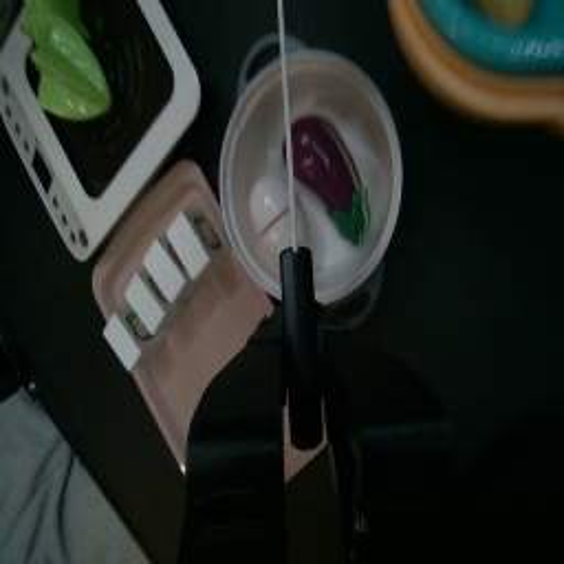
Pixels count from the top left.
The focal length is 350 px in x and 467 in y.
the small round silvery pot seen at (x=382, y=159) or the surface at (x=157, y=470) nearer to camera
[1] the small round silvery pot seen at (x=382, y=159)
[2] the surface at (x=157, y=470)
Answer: [1]
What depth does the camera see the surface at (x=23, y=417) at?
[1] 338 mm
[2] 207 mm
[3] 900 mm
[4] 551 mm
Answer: [4]
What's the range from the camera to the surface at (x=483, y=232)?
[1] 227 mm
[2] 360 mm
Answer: [1]
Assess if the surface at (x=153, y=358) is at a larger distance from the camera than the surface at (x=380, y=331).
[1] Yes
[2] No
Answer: [1]
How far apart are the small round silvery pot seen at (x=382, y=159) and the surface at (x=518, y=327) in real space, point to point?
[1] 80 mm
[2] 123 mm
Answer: [2]
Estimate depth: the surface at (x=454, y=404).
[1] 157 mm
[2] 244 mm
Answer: [2]
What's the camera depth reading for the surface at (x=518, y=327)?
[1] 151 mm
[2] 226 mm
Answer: [2]
